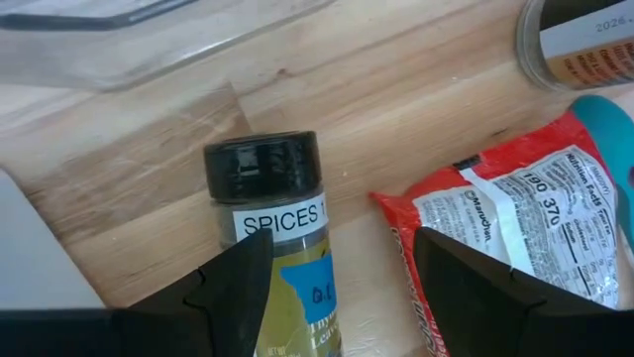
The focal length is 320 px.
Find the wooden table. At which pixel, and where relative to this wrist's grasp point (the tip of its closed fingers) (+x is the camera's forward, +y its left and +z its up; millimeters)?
[416,109], offset (53, -39, 56)

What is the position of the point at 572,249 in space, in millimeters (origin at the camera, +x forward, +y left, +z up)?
(145, -115, -31)

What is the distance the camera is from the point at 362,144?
160 millimetres

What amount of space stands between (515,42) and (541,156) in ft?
0.205

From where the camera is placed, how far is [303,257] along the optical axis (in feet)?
0.391

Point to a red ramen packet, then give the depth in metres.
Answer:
[515, 228], 0.141 metres

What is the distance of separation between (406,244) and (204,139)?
0.103m

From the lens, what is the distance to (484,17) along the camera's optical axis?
163 mm

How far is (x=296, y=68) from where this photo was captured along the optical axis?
148 millimetres

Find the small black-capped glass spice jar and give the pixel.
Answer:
[265, 171]

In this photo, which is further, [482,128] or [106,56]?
[482,128]

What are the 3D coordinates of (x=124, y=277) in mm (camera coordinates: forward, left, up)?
(146, 89, -44)

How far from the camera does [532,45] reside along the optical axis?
0.160 m

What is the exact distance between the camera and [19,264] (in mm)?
131

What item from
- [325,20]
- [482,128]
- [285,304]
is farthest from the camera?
[482,128]

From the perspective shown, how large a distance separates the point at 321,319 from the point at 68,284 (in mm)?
109

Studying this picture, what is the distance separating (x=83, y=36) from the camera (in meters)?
0.129

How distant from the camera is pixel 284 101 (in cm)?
14.9

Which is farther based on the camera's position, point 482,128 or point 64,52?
point 482,128

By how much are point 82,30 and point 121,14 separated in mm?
16
